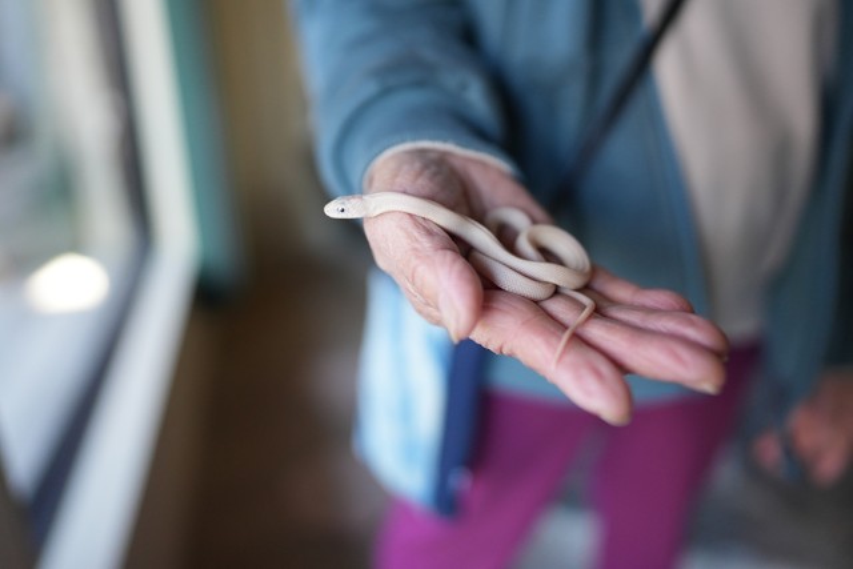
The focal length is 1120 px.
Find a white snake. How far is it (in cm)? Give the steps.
Position in the image: (492, 251)
Edge pixels: (332, 200), (585, 283)
Size in pixels = √((585 − 332)² + (283 − 200)²) = 266 px
True size ≈ 10.5 cm
Depth = focal length × true size / size in pixels = 1120 × 10.5 / 266 = 44.2 cm
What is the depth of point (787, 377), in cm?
59.1
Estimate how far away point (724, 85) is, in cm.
51.6
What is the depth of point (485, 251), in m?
0.442
